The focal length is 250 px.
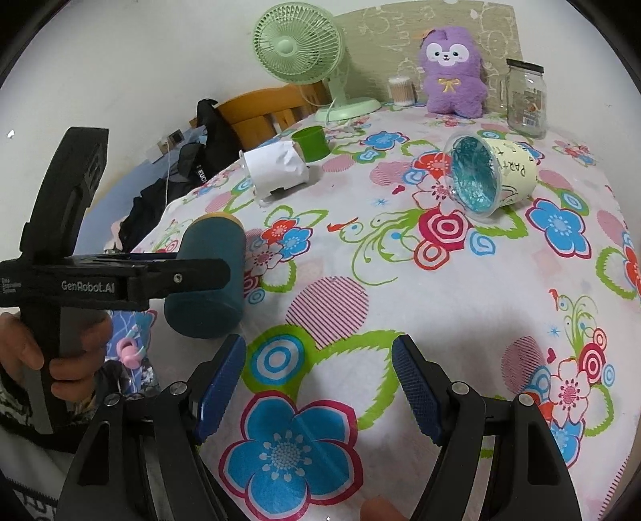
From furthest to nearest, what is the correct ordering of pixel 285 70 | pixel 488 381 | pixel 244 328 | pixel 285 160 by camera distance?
pixel 285 70, pixel 285 160, pixel 244 328, pixel 488 381

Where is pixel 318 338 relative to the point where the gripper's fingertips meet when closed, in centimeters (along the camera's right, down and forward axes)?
(-0.1, 0.6, 3.3)

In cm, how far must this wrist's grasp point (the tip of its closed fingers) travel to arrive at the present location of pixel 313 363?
3.1

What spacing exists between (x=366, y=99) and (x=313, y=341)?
61.0 cm

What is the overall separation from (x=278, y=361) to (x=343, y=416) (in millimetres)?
59

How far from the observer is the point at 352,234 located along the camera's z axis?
22.0 cm

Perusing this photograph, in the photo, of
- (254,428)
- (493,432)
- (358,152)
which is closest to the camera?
(493,432)

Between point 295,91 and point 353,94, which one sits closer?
point 353,94

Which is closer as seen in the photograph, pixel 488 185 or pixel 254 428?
pixel 254 428

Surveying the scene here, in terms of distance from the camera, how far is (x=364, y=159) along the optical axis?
312 mm

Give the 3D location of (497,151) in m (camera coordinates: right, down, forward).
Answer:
(0.140, -0.097, 0.138)

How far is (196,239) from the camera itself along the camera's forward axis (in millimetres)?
189

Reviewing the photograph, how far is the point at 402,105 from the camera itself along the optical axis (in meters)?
0.472

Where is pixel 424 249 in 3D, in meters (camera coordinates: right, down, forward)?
(0.083, -0.020, 0.182)

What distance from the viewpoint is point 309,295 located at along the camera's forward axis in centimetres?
18.9

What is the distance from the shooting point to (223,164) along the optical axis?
961 millimetres

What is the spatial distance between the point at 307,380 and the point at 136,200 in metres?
1.304

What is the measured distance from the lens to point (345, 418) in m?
0.122

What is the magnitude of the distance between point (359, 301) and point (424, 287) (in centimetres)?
4.8

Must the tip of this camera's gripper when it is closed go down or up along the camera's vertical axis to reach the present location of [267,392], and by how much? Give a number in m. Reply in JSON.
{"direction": "down", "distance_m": 0.041}

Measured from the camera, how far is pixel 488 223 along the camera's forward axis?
0.178 metres

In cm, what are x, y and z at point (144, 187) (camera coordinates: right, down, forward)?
(-99.6, -49.7, 108.8)

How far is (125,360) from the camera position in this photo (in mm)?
597

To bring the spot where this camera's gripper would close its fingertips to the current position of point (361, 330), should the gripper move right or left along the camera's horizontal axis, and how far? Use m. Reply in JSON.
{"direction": "right", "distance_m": 0.027}

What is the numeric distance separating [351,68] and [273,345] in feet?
2.345

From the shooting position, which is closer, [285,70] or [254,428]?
[254,428]

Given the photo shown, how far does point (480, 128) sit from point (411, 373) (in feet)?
1.461
